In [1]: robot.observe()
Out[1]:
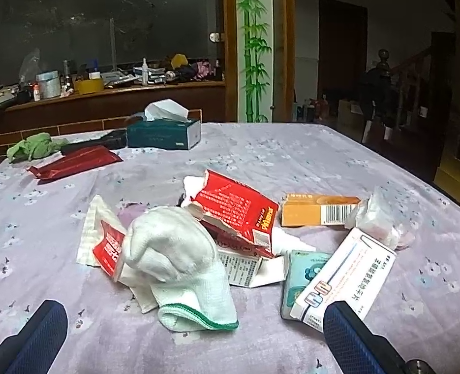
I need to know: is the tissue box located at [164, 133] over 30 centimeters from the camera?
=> yes
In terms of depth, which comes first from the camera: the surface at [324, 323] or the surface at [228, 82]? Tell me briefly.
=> The surface at [324, 323], by the look of it.
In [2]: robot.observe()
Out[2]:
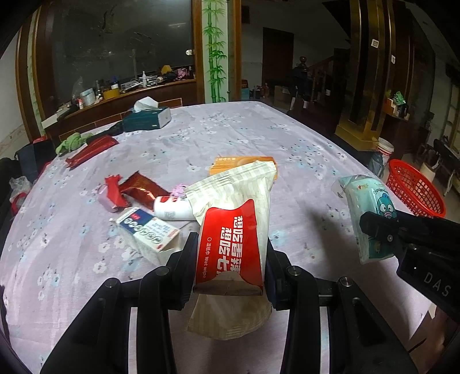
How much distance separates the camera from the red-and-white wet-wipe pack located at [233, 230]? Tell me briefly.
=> 10.3 centimeters, roughly.
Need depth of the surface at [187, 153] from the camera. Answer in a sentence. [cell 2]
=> The depth is 36.3 centimeters.
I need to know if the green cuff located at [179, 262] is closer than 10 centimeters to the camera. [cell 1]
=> no
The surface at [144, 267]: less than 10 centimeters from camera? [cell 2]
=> no
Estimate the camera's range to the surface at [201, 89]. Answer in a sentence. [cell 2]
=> It's roughly 101.0 centimeters from the lens.
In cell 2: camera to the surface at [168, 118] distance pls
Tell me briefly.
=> About 52.4 centimeters from the camera.
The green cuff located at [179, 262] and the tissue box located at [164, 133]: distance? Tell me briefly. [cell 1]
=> About 47.1 centimeters.
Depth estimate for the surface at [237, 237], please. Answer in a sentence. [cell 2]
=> Its depth is about 10.0 centimeters.
